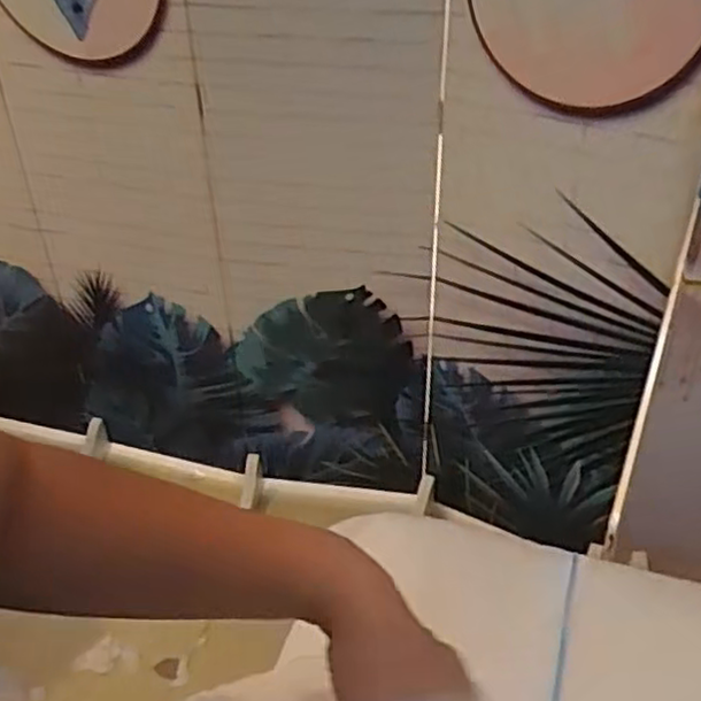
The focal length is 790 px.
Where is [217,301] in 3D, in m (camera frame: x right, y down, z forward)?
(-0.244, -0.091, 1.454)

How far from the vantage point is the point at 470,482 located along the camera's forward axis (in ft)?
5.211

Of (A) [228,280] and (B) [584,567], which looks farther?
(A) [228,280]

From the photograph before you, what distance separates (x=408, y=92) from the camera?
1195 millimetres

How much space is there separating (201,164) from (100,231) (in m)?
0.245

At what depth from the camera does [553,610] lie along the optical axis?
102.8cm

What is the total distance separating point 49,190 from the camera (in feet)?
4.445

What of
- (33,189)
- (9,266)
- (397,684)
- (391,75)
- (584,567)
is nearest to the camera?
(397,684)

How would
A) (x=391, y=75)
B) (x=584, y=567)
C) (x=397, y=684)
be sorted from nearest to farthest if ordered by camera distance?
(x=397, y=684)
(x=584, y=567)
(x=391, y=75)

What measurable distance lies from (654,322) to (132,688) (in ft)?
3.496

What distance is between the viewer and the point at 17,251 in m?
1.460

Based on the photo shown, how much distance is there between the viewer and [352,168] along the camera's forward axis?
1.270 m

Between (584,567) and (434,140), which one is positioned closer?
(584,567)

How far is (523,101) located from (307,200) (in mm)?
384

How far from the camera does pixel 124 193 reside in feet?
4.386

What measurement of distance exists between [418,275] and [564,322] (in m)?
0.259

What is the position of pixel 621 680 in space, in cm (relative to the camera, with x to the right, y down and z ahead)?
(32.4, 39.4, 95.7)

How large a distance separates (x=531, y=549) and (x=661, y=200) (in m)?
0.516

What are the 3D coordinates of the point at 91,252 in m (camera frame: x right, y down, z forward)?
(-0.469, -0.179, 1.433)

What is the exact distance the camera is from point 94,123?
1259 mm

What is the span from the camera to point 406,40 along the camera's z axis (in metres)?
1.152

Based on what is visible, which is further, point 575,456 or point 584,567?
point 575,456

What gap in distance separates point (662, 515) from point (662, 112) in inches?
30.07
